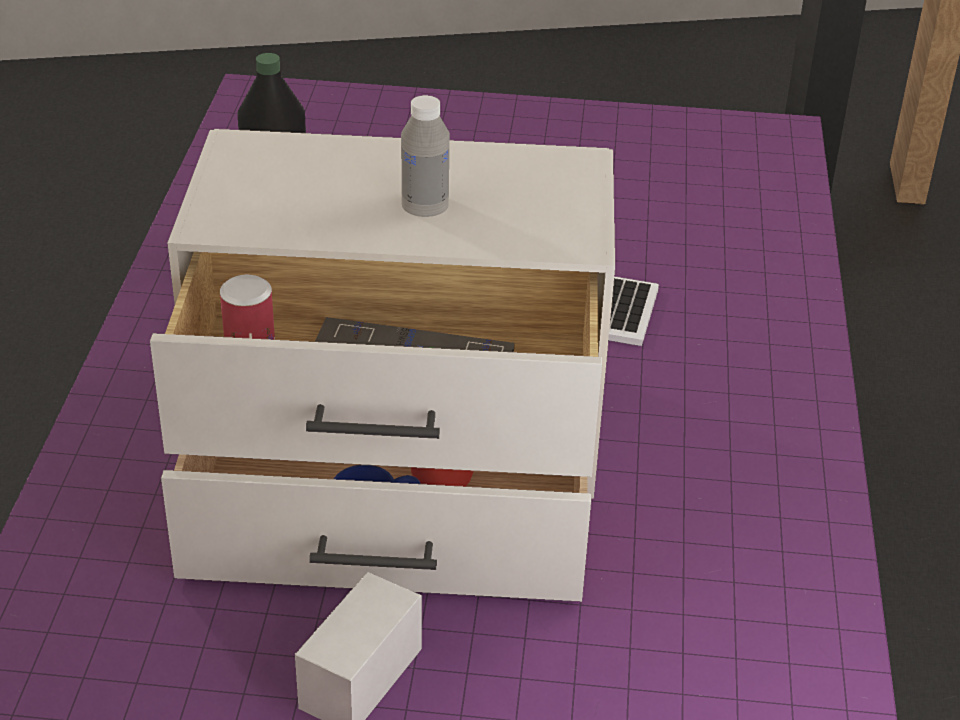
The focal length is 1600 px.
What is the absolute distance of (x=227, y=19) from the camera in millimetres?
4016

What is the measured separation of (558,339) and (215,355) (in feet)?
1.41

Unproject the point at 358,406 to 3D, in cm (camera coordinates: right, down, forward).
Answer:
(-12.1, 4.6, 159.7)

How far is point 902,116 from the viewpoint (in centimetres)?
357.1

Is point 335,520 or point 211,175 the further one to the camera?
point 211,175

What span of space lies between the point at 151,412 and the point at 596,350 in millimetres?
634

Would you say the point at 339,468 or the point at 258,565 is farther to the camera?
the point at 339,468

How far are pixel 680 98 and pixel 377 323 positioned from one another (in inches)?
88.33

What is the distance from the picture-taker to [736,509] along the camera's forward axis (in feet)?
6.08

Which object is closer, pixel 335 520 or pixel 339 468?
pixel 335 520

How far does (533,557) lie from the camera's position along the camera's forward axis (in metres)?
1.68

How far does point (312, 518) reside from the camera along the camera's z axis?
65.52 inches

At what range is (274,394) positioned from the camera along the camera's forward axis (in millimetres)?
1593

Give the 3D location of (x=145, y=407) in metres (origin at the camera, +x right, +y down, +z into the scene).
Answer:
(-0.412, 0.059, 1.972)

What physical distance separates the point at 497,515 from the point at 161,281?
2.464 ft

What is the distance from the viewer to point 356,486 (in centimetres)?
163.6

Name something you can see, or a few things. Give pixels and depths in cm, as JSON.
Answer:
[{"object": "box", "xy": [359, 650], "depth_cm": 156.2}]

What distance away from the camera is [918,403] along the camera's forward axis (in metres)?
3.00
